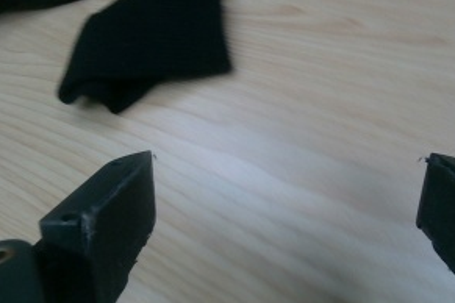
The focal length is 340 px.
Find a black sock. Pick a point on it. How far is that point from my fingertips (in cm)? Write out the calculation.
Where the fingertips would meet: at (279, 175), depth: about 11.2 cm
Black sock: at (150, 42), depth: about 19.3 cm
Forward = object depth - fingertip depth = 19.3 - 11.2 = 8.1 cm
Right of the fingertips: about -6.7 cm
Down from the fingertips: about -7.1 cm
Total distance = sqrt(forward^2 + right^2 + down^2) = sqrt(8.1^2 + (-6.7)^2 + (-7.1)^2) = 12.7 cm
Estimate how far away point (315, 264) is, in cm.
13.5
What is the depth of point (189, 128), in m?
0.177
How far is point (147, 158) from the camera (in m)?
0.092
